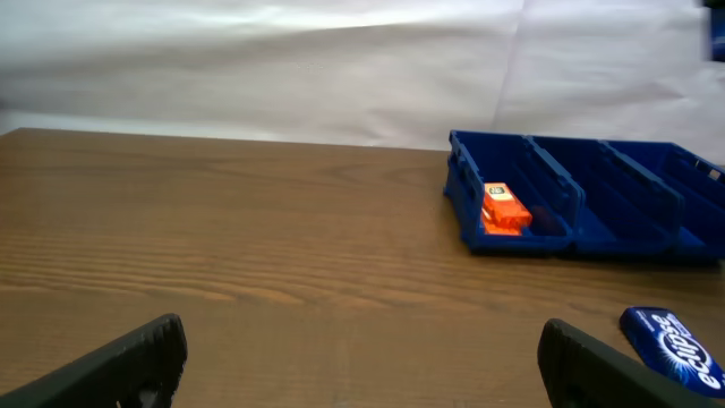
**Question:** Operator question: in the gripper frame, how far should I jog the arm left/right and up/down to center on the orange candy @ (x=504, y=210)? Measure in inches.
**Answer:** Right 5.5 in / down 4.1 in.

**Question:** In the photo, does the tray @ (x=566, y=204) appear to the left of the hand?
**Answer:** No.

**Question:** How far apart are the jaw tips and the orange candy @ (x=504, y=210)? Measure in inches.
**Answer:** 13.1 in.

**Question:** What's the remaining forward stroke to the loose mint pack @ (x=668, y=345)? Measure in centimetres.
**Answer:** 14.1 cm.

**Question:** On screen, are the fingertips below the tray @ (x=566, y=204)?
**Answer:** Yes.

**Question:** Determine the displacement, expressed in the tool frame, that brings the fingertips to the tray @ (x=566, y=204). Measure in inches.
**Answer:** Right 7.7 in / down 3.5 in / forward 10.6 in.

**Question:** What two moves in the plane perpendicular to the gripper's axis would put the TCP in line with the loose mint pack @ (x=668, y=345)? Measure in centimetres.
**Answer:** Right 22.7 cm / down 14.1 cm.

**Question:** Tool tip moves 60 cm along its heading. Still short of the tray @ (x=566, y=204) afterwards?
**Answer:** No.

